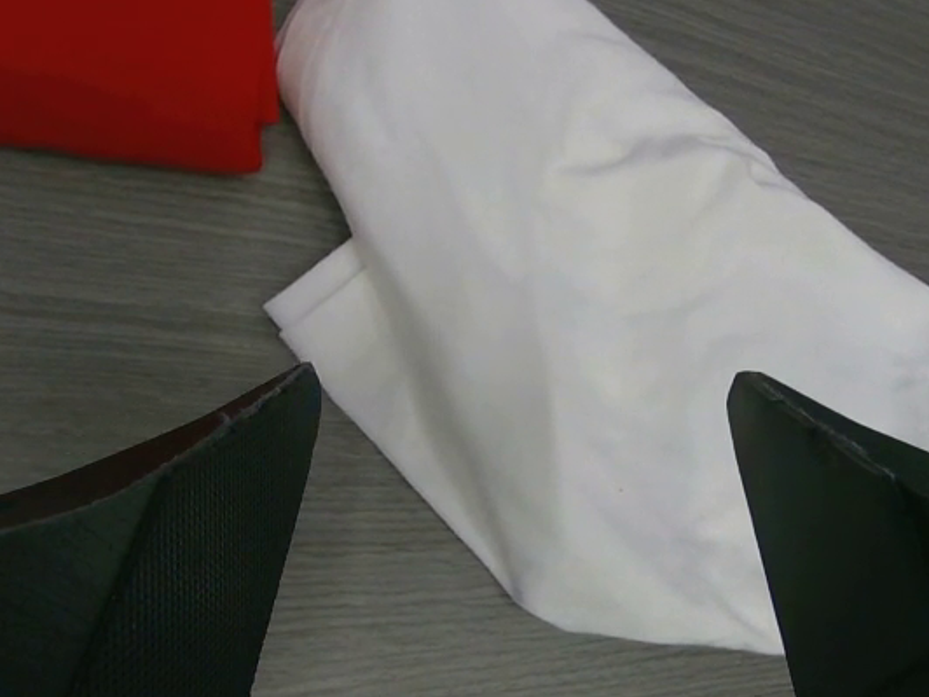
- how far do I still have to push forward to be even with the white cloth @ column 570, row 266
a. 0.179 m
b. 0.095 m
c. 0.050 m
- b
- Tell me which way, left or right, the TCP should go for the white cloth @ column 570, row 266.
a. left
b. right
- b
